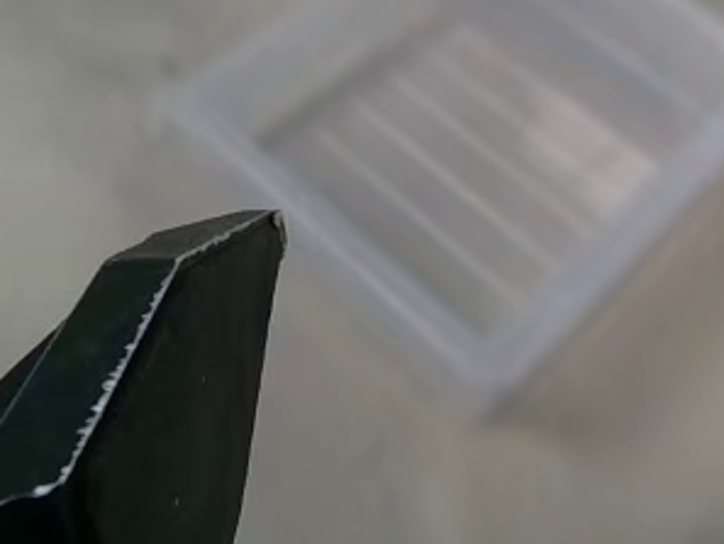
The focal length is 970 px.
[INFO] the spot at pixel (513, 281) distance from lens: 9.1 in
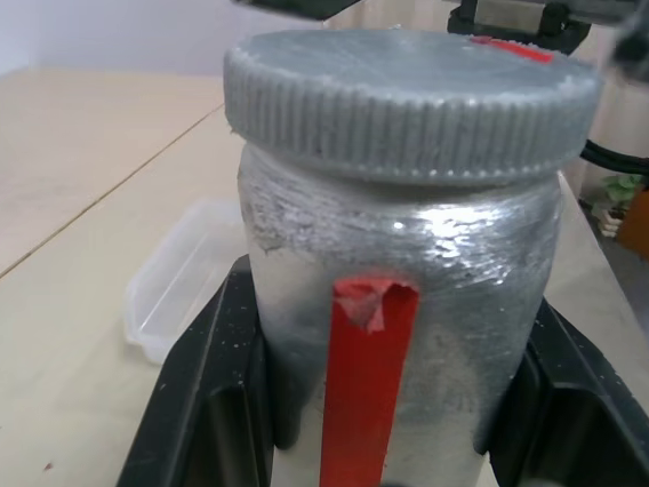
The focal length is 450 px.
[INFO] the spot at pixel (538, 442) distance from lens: 2.5 in
